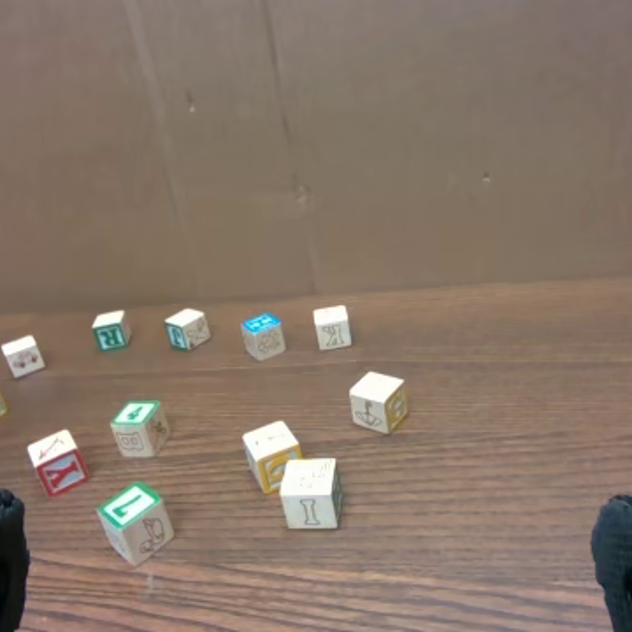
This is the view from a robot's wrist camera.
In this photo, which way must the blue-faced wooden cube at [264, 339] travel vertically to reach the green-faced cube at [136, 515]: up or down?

Down.

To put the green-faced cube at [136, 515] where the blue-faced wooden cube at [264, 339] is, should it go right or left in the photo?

Right.

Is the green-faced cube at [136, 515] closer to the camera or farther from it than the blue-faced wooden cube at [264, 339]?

Closer.

